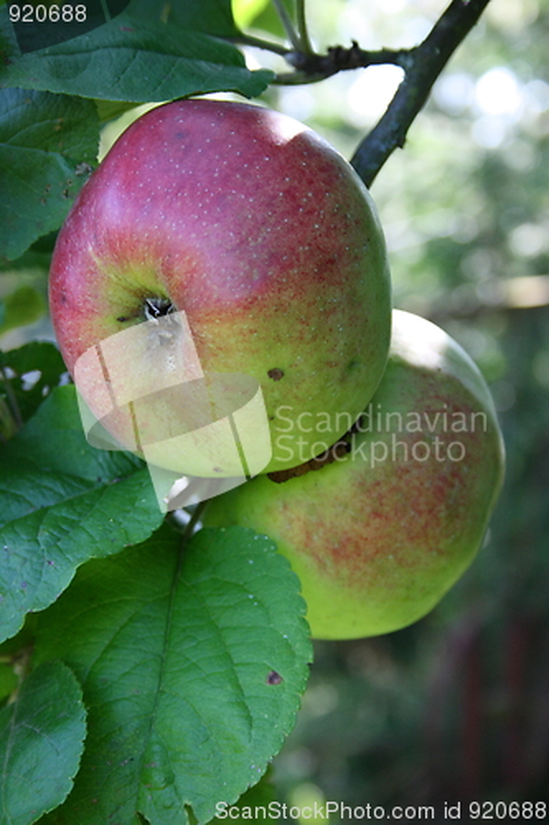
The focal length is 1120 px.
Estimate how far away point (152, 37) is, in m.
0.266
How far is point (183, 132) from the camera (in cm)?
24.8
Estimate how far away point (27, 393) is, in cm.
32.0
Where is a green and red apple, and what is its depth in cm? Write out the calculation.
Pixel: (225, 273)
Edge pixels: (86, 187), (383, 368)
Apparent size = √((383 − 86)² + (368 − 187)²) = 348 px
True size ≈ 7.6 cm
Distance = focal length × true size / apparent size = 1120 × 7.6 / 348 = 24.5 cm
